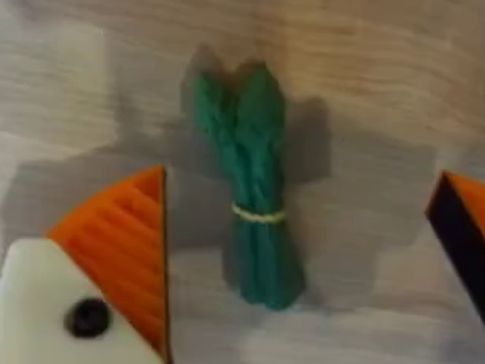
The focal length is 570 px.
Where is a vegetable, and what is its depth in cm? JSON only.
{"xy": [251, 187], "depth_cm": 22.2}
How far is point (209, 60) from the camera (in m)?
0.230
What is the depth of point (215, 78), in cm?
23.1
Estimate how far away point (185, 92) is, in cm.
23.1
